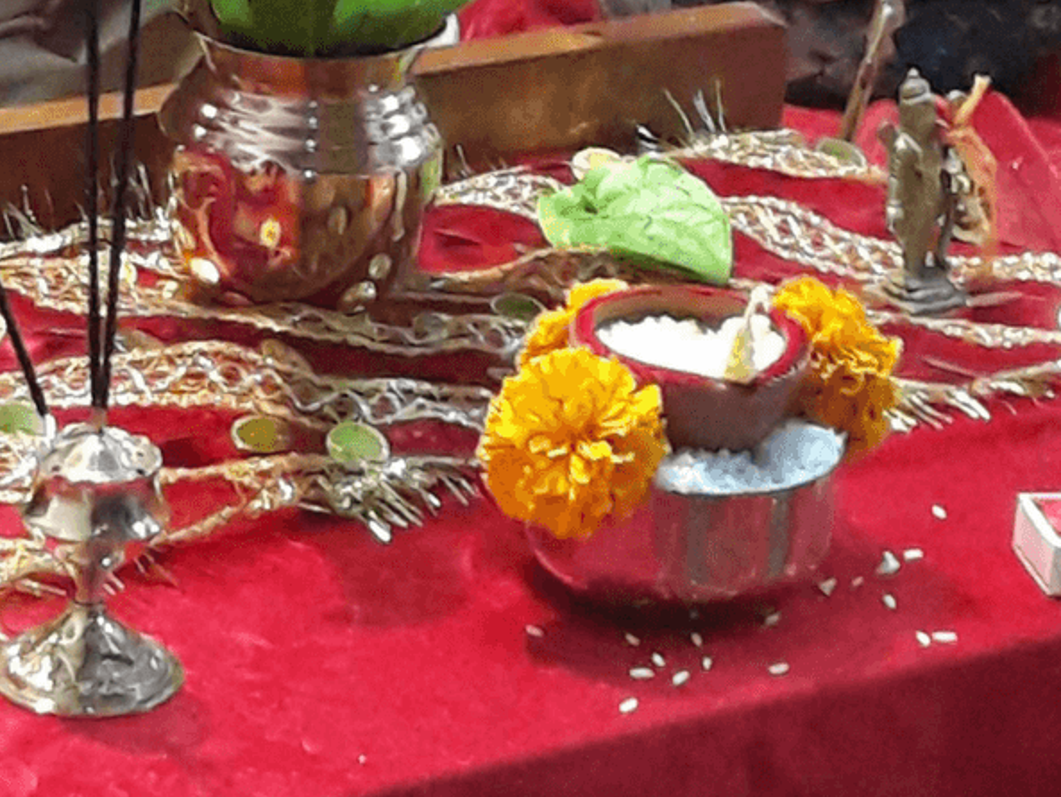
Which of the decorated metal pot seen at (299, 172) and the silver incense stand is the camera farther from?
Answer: I think the decorated metal pot.
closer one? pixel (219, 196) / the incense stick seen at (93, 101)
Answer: It looks like the incense stick seen at (93, 101) is nearer.
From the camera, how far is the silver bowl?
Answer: 1.18 metres.
